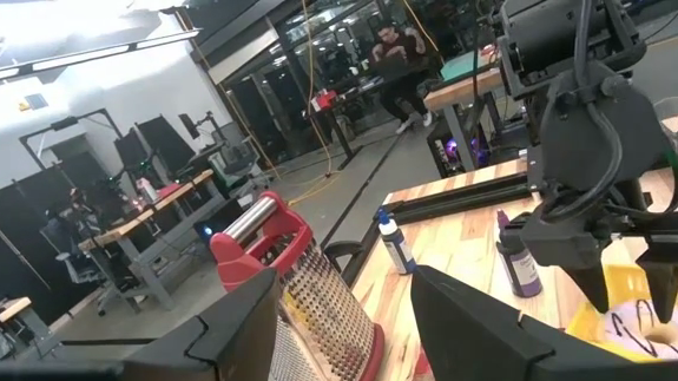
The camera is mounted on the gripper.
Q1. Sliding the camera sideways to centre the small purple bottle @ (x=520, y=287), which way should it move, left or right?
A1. Right.

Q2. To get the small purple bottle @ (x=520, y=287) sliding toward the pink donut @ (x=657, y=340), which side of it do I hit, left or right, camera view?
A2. Left.

